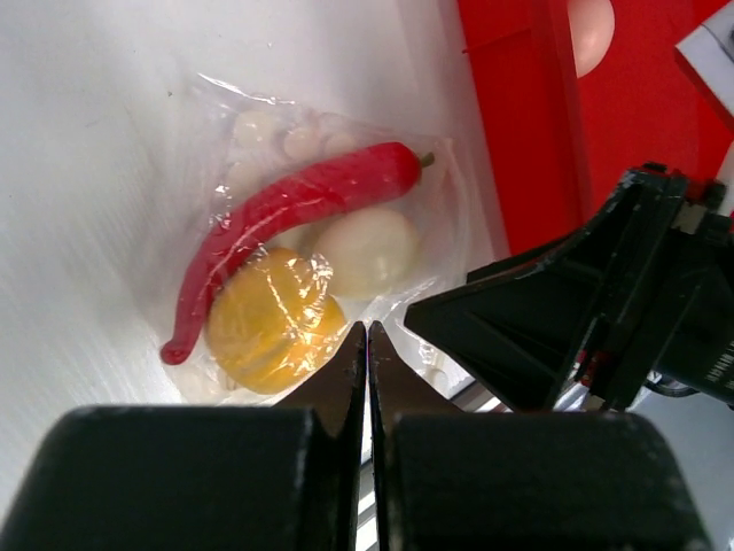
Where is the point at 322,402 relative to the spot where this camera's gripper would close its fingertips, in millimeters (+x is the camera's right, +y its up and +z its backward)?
(-7, -6, 67)

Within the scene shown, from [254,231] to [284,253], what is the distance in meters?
0.017

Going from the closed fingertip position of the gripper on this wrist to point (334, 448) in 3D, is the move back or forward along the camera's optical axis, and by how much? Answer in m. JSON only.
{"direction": "back", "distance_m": 0.105}

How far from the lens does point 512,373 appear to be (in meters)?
0.175

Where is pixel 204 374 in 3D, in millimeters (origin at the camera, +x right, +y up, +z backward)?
(-84, -52, -228)

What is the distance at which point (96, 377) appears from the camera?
204mm

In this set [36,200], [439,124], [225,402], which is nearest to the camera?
[36,200]

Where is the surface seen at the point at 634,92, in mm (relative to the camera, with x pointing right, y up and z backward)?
(222, 150, -366)

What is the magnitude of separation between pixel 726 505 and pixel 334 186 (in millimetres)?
751

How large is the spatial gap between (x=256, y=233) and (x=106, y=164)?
2.77 inches

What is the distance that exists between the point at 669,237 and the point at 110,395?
0.238 metres

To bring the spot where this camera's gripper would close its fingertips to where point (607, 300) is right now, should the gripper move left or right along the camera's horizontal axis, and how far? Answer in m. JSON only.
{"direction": "right", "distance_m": 0.083}

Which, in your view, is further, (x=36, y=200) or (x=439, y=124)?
(x=439, y=124)

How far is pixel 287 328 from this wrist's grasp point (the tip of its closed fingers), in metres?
0.055

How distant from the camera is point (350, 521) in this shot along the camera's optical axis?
6.9 centimetres

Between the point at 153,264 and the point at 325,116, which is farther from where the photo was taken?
the point at 325,116

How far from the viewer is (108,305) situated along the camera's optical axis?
0.663ft

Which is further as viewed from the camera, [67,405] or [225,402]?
[225,402]

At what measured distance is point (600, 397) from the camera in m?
0.169

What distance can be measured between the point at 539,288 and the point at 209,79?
173 millimetres

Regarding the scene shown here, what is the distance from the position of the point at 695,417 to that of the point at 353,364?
23.32 inches

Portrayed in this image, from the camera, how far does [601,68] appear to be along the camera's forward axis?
341 mm

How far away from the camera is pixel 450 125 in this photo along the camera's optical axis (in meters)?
0.281

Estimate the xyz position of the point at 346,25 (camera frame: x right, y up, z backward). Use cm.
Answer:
(-1.1, 13.2, -23.7)

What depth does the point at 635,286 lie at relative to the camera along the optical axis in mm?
143

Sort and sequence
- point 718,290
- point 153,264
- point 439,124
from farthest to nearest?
1. point 439,124
2. point 153,264
3. point 718,290

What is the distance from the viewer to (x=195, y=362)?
22.5 centimetres
